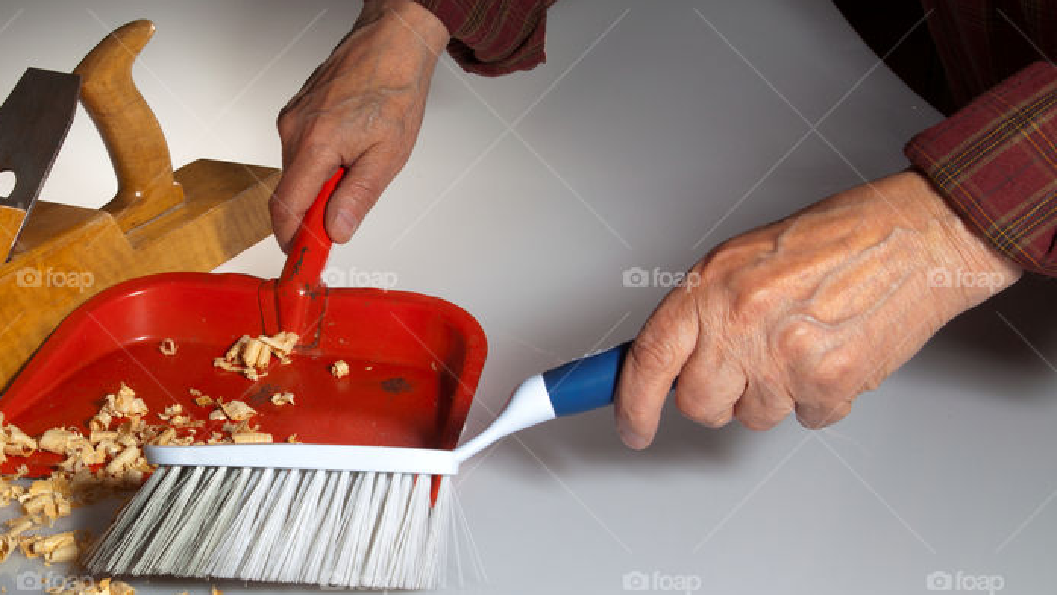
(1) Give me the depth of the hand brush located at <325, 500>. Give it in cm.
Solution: 80
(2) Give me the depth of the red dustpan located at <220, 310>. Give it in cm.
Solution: 99
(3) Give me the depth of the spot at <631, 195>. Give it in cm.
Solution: 116
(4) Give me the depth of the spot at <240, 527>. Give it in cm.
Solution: 80
